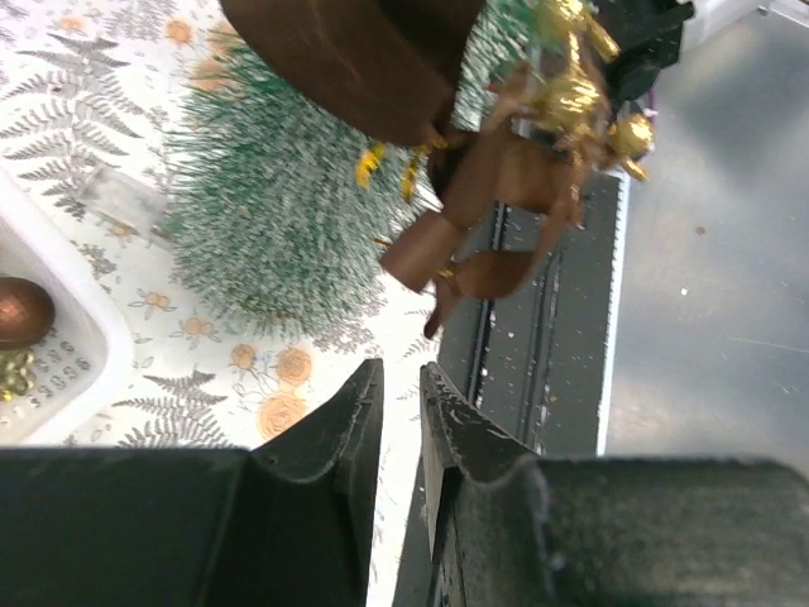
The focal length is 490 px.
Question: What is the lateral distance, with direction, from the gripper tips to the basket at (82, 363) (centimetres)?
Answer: left by 23.2 centimetres

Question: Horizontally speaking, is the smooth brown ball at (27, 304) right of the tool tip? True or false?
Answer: false

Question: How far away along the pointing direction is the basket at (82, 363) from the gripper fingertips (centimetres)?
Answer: 11.4 centimetres

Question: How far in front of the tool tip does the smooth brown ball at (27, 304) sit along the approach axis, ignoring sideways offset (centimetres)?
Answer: 12.1 centimetres

